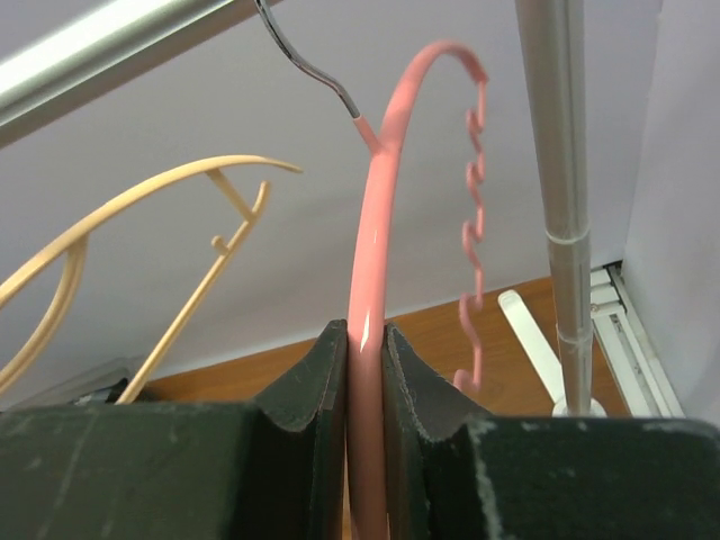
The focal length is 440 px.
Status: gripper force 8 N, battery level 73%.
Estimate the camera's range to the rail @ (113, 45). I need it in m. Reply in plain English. The distance from the camera to the rail @ (113, 45) is 0.119 m.
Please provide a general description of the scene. A pink hanger hangs by a metal hook near a shiny metal bar, with its lower part between the dark jaws of a gripper. A pale yellow hanger is visible to the left, and a metal pole stands to the right. Behind them are plain grey-white walls and a brown floor.
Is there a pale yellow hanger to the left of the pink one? Yes, a pale yellow hanger is visible to the left of the pink one.
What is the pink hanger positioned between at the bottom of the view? The two dark gripper jaws
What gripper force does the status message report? The reported gripper force is 8 N.
